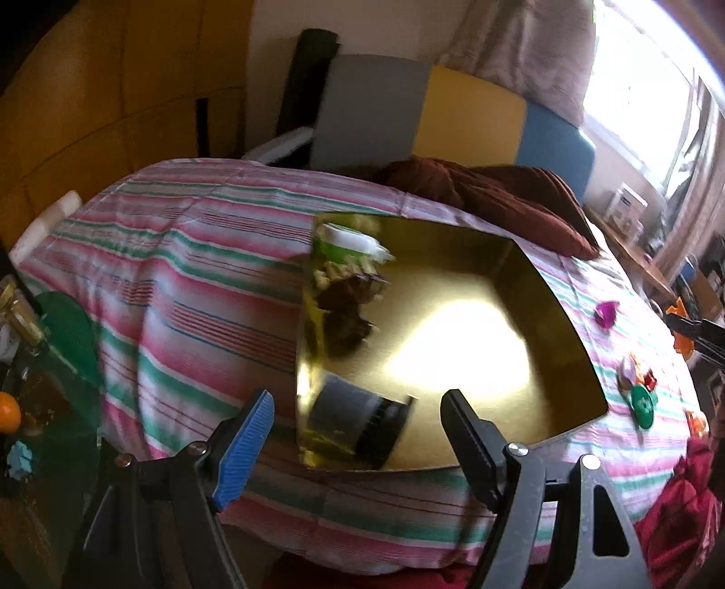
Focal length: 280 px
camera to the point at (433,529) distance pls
156 millimeters

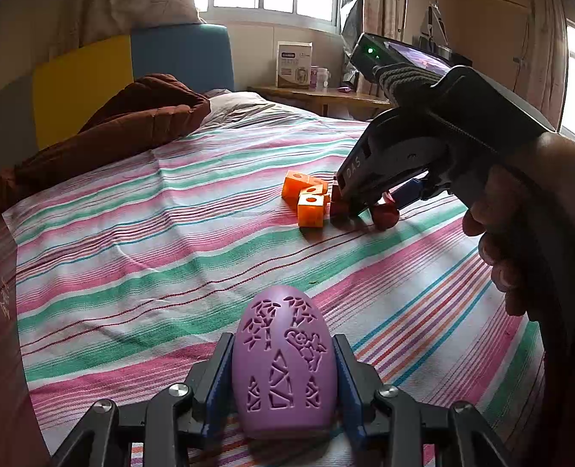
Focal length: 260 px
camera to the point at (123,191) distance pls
251 millimeters

